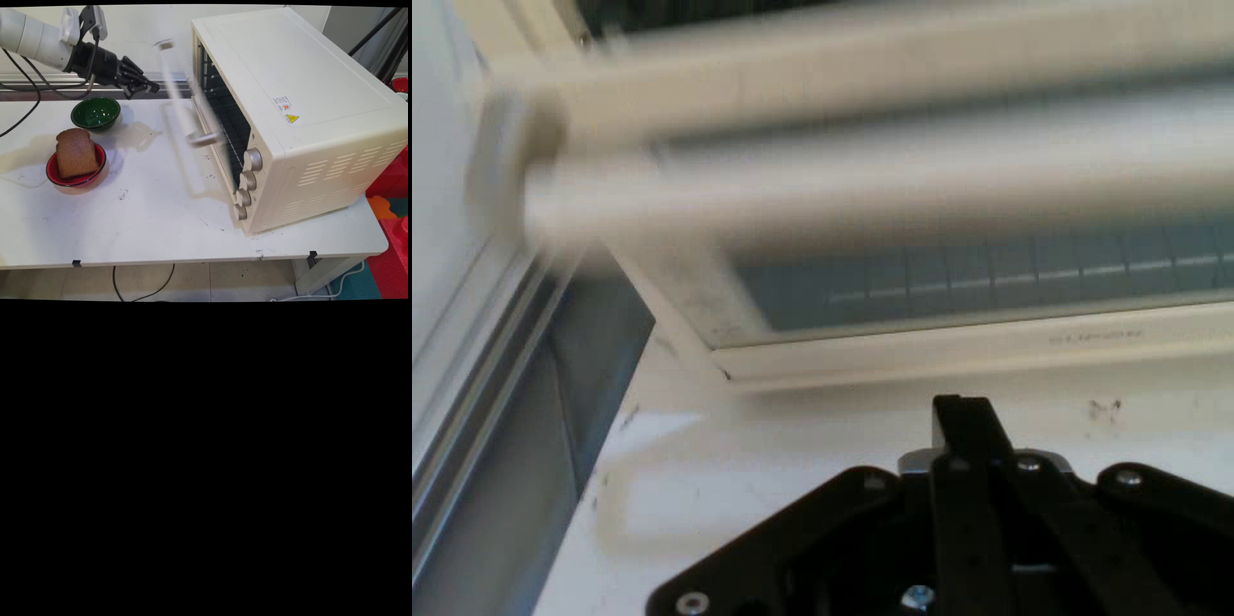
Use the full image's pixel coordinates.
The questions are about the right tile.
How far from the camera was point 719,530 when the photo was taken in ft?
1.42

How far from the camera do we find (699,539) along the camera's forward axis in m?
0.43

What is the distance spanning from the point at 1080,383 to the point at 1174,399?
0.05 meters

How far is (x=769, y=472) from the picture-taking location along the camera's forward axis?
0.45m

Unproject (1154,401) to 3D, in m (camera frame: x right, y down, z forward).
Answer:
(0.181, 0.052, 0.428)

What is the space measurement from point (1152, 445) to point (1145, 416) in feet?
0.06

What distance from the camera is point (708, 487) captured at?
450 millimetres

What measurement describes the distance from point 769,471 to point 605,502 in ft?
0.33

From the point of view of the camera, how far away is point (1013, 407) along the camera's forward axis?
0.44 metres

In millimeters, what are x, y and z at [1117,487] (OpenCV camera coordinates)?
(49, 30, 130)

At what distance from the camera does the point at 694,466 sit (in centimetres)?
46.0

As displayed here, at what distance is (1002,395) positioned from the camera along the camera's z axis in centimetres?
44.8

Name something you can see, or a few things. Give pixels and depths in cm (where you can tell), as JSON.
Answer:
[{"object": "white table", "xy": [797, 436], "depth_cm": 45.9}, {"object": "door", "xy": [928, 231]}]

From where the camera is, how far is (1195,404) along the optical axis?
0.42m

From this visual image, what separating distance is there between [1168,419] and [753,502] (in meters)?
0.23
